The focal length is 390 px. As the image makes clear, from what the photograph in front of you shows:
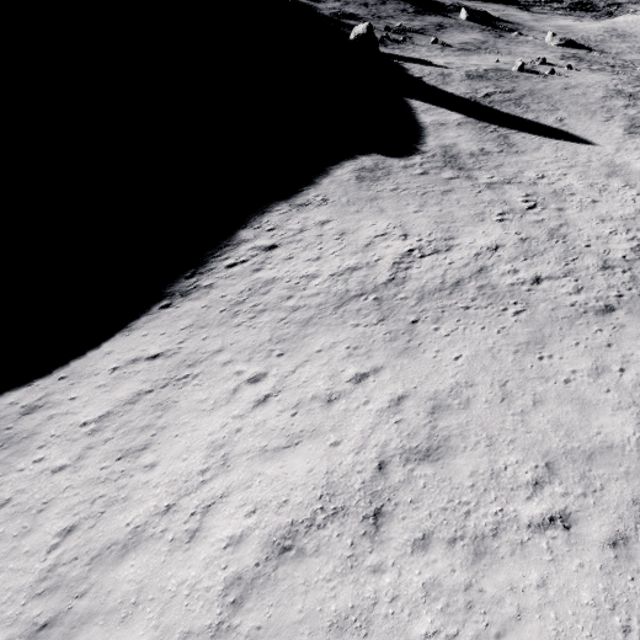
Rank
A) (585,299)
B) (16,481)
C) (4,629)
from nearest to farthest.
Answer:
(4,629) → (16,481) → (585,299)

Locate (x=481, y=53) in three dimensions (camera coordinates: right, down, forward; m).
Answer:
(29.94, -49.55, 74.19)

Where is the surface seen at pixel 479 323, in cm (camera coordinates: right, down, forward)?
(590, 12, 1486)

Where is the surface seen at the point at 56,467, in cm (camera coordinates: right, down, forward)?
(-725, 403, 1057)

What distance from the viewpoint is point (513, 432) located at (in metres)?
11.0

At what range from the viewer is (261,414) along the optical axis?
39.2ft

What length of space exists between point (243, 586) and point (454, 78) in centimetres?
5775

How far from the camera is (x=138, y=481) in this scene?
1027cm

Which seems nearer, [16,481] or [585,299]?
[16,481]

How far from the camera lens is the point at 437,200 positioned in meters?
24.4

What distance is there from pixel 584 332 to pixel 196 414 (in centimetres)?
1361

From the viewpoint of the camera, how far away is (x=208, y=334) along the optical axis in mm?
15087

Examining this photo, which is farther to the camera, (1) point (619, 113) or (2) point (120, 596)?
(1) point (619, 113)

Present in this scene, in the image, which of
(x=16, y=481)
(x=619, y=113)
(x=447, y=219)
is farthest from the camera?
(x=619, y=113)

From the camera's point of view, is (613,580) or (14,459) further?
(14,459)

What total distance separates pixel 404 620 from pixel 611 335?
11962mm

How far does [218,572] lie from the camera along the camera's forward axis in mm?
8475

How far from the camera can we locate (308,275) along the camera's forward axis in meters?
18.0

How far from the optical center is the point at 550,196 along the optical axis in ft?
84.1

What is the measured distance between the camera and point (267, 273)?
18.2m

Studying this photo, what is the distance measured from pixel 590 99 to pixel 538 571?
5278 cm

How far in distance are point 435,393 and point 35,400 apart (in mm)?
12681

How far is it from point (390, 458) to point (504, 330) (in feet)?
23.0
